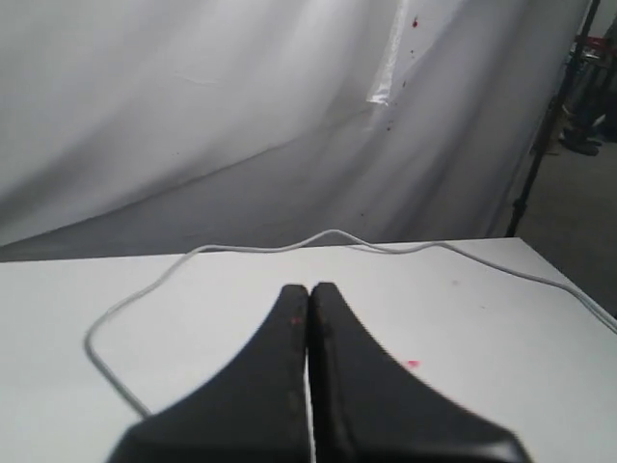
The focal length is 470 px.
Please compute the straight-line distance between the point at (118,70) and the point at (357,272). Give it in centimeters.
56.0
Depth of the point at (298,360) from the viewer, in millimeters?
79
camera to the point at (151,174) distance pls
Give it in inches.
38.8
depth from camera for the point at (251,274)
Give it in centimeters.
80.6
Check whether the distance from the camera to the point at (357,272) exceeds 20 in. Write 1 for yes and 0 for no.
1
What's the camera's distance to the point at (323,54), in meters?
1.001
